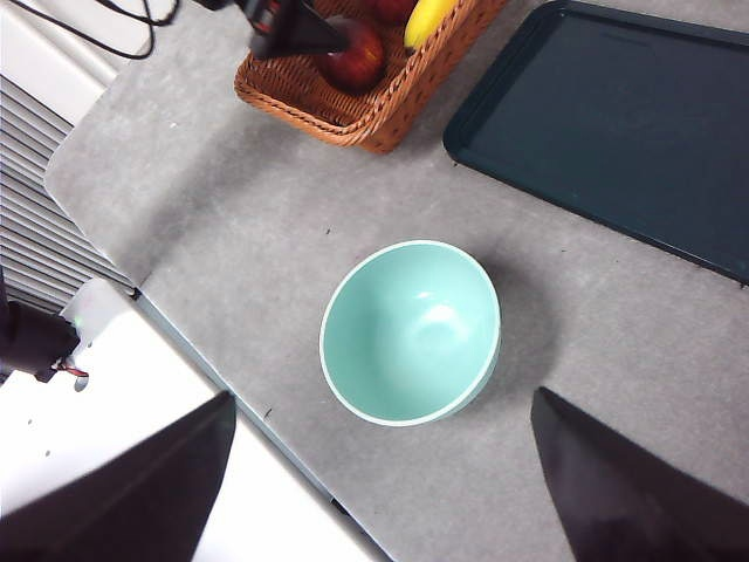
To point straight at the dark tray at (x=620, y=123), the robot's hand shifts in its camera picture up.
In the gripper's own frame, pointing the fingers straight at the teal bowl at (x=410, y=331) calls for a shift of 1 inch to the right and 4 inches down.
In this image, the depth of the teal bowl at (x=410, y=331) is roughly 15 inches.
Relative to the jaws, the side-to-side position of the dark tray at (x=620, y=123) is 7 inches to the right.
